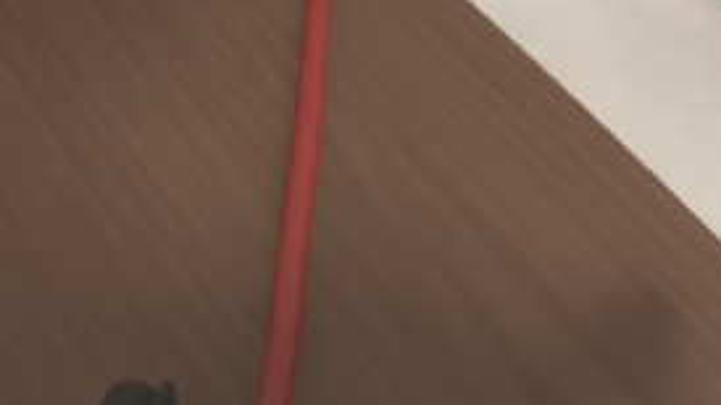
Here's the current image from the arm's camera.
- farther from viewpoint point <130, 327> vs point <274, 117>: point <274, 117>
- camera-nearest of point <606, 93> and point <682, 380>: point <682, 380>
- viewer distance to point <248, 106> (mm): 186
- point <19, 169> z distance from camera (mm): 173
- sensor-to-point <664, 127> distance (mm): 196
